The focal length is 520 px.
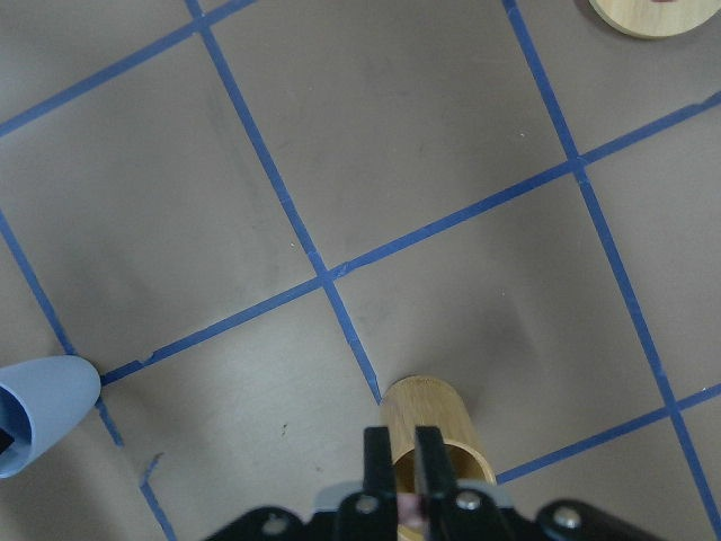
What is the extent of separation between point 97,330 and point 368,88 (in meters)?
0.327

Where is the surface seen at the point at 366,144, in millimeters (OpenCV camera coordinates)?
(0, -104, 444)

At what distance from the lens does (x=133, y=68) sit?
1.448 feet

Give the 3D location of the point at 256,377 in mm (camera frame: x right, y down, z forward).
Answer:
(-102, 101, 478)

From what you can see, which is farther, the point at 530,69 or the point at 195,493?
the point at 195,493

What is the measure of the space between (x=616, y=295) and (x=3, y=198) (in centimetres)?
55.0

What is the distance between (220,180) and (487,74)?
0.800ft

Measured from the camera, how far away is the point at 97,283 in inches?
18.51

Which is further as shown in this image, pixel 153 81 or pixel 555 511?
pixel 153 81

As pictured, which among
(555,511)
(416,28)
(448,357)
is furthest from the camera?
(448,357)

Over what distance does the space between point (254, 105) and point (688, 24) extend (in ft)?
1.185

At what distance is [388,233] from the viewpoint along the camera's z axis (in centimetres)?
45.5

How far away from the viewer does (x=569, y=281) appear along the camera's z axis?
0.456m

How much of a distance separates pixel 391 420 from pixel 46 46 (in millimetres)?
427

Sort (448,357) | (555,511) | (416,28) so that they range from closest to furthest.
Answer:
1. (555,511)
2. (416,28)
3. (448,357)

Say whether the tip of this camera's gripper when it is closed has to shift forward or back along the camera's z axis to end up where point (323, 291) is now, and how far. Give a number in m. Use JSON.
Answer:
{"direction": "forward", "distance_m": 0.305}

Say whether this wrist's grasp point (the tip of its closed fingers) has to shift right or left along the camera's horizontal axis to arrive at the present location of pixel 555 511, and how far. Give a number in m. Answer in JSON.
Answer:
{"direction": "right", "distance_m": 0.028}

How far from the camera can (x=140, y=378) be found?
48.2 centimetres

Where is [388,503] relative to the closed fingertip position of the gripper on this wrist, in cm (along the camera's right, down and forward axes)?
(-0.6, -0.8, -4.6)

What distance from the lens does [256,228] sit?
458 mm

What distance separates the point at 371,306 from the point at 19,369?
0.287m

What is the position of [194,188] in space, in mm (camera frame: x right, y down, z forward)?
(-151, -68, 455)

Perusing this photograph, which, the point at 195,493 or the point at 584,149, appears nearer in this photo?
the point at 584,149

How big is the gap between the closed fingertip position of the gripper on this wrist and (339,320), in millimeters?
310

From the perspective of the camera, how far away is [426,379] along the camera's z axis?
465 mm

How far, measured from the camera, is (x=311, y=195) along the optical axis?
452mm

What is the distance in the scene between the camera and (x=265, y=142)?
1.466 ft
